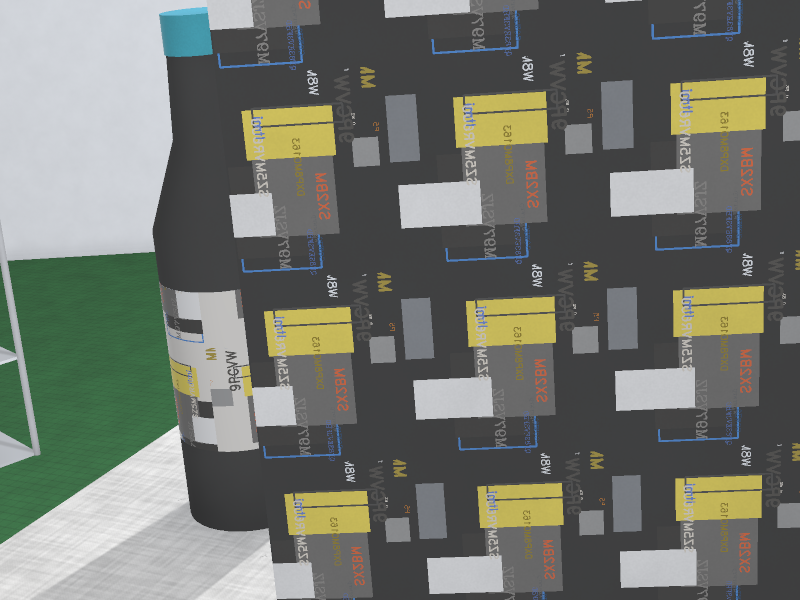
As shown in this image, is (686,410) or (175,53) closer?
(686,410)

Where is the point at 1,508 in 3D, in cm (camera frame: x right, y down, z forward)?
(-68.1, 35.6, 228.7)

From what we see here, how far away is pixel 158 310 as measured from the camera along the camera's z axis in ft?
10.757

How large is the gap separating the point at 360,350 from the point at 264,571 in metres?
0.189

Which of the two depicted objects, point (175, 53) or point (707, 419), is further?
point (175, 53)

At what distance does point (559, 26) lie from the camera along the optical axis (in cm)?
38.6

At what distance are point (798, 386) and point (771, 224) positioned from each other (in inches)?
2.10

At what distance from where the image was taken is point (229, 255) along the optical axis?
0.571 m

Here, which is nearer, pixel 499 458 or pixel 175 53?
pixel 499 458

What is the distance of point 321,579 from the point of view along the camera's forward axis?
1.470ft

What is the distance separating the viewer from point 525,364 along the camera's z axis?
1.376 feet

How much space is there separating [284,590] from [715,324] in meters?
0.168

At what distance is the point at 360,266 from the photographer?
0.413 meters

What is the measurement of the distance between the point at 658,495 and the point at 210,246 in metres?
0.231

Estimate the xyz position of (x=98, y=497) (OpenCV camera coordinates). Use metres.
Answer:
(-0.148, 0.097, 0.657)

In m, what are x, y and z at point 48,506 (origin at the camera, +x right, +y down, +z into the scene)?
(-0.599, 0.352, 2.281)

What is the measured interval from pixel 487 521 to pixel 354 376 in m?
0.066

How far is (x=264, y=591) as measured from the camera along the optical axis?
0.559 m

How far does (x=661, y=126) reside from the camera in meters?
0.393

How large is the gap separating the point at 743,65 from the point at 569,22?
0.052 m

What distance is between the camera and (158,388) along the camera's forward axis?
2.774 meters
